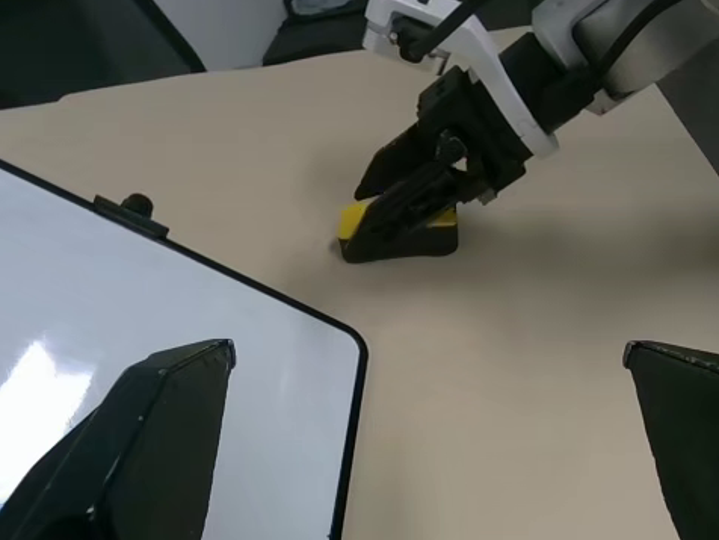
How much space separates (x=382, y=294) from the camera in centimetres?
34.8

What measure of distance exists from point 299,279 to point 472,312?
0.105 meters

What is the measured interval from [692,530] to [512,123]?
0.812 feet

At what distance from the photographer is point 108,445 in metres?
0.063

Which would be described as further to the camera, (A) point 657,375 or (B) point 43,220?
(B) point 43,220

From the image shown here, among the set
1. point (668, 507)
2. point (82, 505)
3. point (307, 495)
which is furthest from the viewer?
point (307, 495)

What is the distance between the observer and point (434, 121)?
0.318 meters

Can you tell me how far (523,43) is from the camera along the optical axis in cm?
30.2

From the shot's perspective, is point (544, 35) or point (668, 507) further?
point (544, 35)

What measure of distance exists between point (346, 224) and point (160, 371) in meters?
0.305

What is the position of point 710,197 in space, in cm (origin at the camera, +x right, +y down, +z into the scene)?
(23.1, -4.8, 38.3)

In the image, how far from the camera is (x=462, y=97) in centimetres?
30.3

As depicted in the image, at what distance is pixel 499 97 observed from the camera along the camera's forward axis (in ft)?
0.957

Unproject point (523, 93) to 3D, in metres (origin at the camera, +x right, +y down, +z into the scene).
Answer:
(0.082, -0.088, 0.299)

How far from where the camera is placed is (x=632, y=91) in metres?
0.301

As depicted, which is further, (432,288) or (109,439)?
(432,288)

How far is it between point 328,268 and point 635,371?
276 millimetres

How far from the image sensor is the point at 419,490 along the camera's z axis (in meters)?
0.244

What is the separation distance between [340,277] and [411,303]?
49 mm

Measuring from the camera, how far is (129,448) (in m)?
0.062

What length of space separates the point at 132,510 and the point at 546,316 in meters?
0.277

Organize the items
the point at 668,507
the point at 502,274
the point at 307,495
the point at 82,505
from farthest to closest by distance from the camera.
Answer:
the point at 502,274 → the point at 307,495 → the point at 668,507 → the point at 82,505

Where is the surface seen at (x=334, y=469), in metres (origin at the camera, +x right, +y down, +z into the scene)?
(-0.010, 0.085, 0.248)
